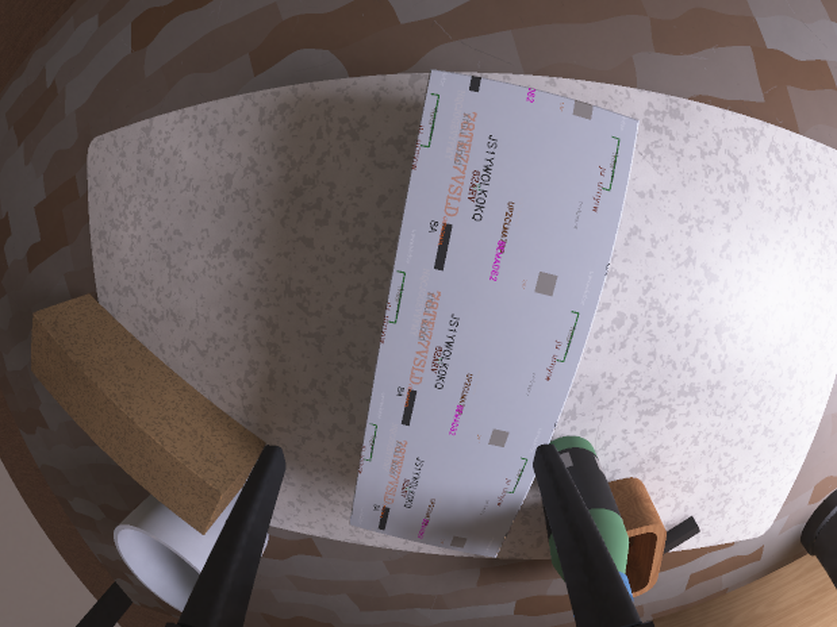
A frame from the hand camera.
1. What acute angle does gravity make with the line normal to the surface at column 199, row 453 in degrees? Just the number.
90
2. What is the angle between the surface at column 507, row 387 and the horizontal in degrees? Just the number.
0
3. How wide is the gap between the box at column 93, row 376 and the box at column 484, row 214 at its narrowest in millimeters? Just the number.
88
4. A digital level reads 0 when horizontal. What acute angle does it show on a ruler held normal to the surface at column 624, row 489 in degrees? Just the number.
0
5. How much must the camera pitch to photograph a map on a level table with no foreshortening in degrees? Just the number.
17
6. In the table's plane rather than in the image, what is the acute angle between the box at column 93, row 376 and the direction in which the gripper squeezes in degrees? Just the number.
33
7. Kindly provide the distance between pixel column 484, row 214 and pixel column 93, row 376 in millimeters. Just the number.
288
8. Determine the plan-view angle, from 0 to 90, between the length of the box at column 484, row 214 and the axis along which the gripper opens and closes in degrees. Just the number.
79
